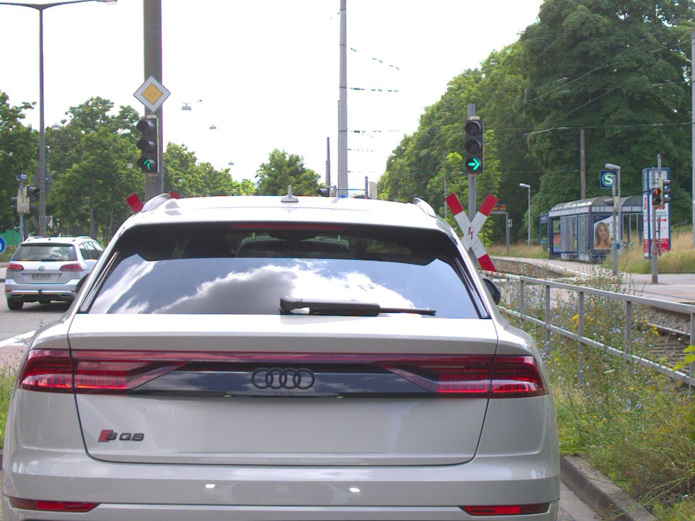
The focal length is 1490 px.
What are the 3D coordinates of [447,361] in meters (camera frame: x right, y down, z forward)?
(0.32, 0.32, 4.77)

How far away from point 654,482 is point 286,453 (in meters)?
3.90

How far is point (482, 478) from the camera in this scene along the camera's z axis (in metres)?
4.69

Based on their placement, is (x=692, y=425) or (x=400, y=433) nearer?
(x=400, y=433)

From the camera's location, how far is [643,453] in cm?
773

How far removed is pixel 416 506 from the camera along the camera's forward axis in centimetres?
464

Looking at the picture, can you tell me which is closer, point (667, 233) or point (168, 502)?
point (168, 502)

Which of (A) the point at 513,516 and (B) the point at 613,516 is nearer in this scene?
(A) the point at 513,516

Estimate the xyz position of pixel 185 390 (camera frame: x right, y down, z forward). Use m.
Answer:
(-0.51, 0.41, 4.74)

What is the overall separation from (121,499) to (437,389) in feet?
3.46

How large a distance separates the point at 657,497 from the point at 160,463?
381 cm

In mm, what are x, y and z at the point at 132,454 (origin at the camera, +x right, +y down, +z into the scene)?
(-673, 605, 4675)

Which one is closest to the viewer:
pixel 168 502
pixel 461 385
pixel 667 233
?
pixel 168 502

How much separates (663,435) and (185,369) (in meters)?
4.17

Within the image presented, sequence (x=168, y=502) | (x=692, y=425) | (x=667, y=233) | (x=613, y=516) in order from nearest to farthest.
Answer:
(x=168, y=502), (x=613, y=516), (x=692, y=425), (x=667, y=233)

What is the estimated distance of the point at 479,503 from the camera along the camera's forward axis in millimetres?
4690

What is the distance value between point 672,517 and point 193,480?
3.39 meters

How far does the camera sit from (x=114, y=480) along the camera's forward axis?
15.3ft

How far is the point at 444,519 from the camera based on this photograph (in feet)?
15.4

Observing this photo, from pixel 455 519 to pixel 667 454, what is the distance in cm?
356

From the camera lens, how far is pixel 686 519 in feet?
24.4

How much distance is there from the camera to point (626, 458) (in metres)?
8.15

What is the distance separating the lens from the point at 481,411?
475 centimetres
